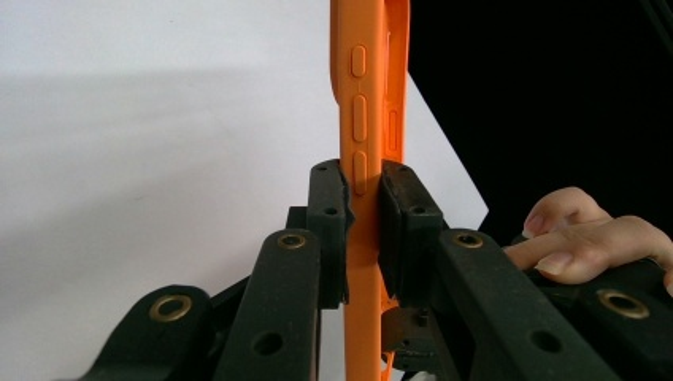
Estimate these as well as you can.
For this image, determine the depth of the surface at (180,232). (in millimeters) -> 187 mm
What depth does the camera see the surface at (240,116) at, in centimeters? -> 25.0 cm
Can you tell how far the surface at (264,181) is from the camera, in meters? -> 0.244 m
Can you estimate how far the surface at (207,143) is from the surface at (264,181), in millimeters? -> 46 mm
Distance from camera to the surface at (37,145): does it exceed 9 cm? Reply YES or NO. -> YES
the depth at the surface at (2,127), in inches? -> 5.8 in
